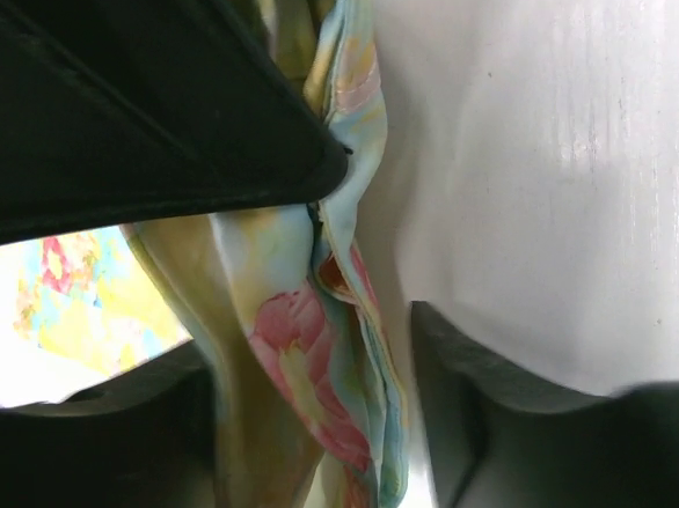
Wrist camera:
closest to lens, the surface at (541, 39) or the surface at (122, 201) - The surface at (122, 201).
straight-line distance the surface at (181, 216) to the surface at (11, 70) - 0.035 metres.
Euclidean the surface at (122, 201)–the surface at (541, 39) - 0.109 metres.
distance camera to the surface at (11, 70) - 0.069 metres.
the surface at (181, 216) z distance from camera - 0.093 metres.
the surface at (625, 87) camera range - 0.108 metres.
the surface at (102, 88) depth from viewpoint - 0.076 metres.
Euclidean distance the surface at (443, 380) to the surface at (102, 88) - 0.080 metres.
